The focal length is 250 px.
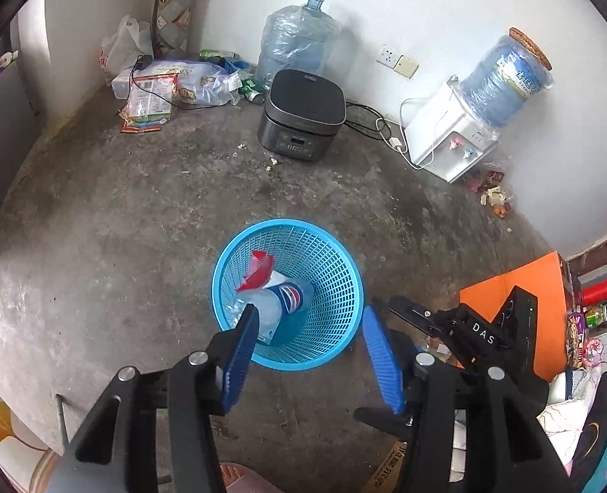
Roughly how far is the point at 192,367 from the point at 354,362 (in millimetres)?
626

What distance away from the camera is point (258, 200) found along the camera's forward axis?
70.5 centimetres

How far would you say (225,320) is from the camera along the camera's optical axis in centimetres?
37.8

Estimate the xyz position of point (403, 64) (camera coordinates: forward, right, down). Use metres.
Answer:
(0.830, 0.435, -0.805)

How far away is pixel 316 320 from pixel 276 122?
535 mm

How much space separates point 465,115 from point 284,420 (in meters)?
1.163

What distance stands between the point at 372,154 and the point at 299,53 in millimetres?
500

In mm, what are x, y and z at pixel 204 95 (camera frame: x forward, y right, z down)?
(748, -361, -549)

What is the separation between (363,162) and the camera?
36.10 inches

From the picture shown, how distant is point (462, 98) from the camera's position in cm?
74.0

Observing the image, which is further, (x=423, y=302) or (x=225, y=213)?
(x=423, y=302)

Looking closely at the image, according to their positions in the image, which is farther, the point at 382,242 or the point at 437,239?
the point at 437,239

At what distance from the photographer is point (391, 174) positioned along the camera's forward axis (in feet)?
3.107

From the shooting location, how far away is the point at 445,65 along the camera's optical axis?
76.1 centimetres

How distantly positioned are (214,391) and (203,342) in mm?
522

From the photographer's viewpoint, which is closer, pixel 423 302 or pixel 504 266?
pixel 423 302

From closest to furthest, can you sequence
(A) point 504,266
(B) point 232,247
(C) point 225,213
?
1. (B) point 232,247
2. (C) point 225,213
3. (A) point 504,266

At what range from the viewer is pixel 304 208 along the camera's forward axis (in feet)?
2.443

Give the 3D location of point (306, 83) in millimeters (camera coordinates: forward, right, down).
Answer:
(693, 9, -527)

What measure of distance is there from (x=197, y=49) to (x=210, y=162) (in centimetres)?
76.2

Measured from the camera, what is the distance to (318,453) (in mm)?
487

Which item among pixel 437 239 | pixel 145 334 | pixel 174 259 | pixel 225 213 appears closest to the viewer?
pixel 145 334

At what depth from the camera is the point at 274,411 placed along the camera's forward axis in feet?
1.664
